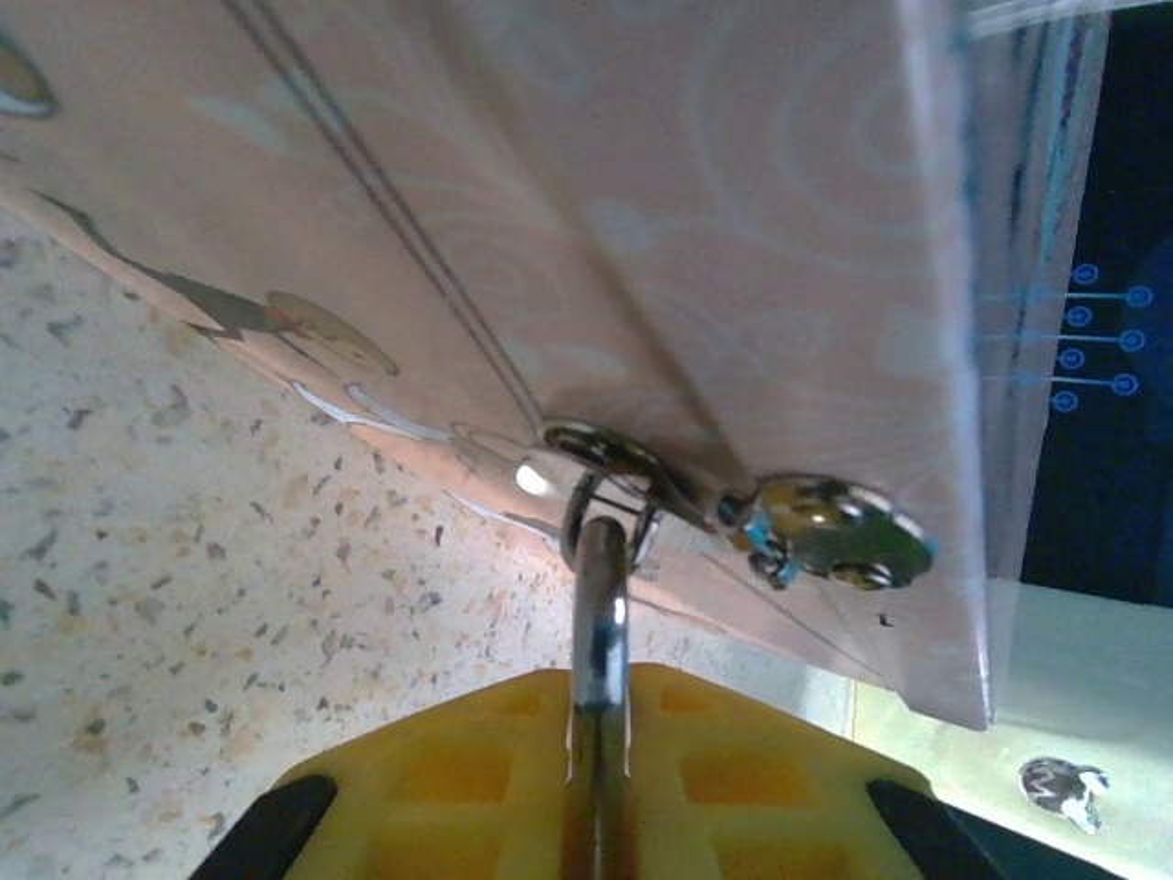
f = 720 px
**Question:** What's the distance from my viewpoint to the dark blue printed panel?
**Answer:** The dark blue printed panel sits about 580 millimeters away.

